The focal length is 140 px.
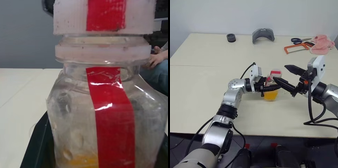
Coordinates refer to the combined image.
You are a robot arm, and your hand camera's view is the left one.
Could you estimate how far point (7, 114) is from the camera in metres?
0.308

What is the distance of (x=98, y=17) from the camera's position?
6.1 cm

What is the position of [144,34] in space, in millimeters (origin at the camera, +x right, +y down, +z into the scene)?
(29, -24, 66)

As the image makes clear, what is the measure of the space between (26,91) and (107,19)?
0.400m

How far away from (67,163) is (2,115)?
11.97 inches

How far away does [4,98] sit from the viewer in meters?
0.373

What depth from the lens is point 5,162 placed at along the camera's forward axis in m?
0.197

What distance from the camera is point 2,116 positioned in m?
0.300

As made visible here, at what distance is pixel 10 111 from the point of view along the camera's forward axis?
320mm

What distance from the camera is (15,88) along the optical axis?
43.3 centimetres

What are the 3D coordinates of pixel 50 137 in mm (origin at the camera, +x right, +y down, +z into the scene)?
(-15, 25, 63)

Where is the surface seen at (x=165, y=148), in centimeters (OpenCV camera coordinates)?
(3.8, 3.0, 6.4)

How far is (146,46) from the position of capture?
6.6cm

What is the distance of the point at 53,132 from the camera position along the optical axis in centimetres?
6.2
